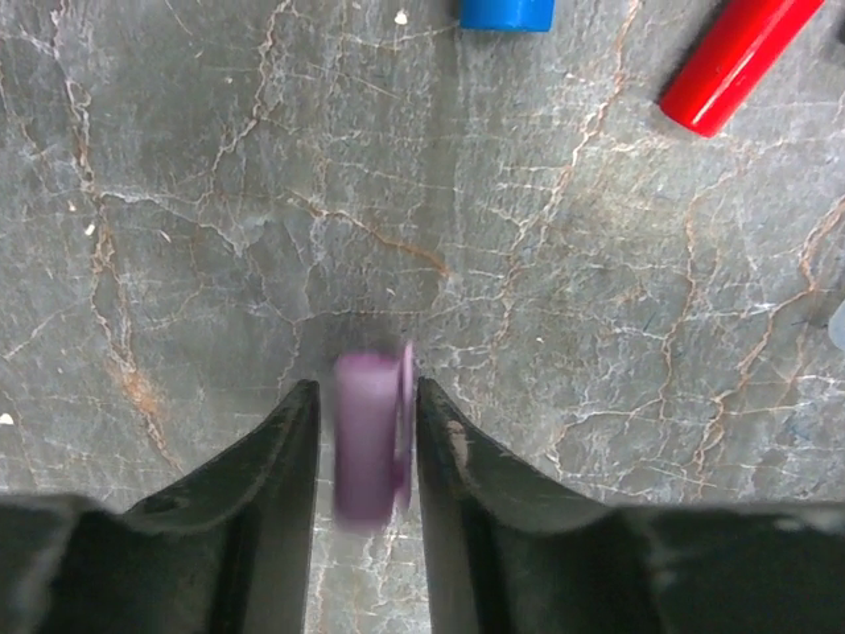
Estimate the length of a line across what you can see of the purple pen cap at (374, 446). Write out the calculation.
Actual size ≈ 4.4 cm
Opposite edges: (374, 352), (374, 530)
Size in the image = 530 - 352 = 178 px
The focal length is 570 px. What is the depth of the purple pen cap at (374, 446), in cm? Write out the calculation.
Distance = focal length * actual size / size in the image = 570 * 4.4 / 178 = 14.1 cm
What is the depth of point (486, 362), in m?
0.148
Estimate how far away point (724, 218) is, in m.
0.122
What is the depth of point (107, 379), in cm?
17.4
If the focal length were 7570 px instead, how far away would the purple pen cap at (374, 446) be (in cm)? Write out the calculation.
Distance = focal length * actual size / size in the image = 7570 * 4.4 / 178 = 187.1 cm
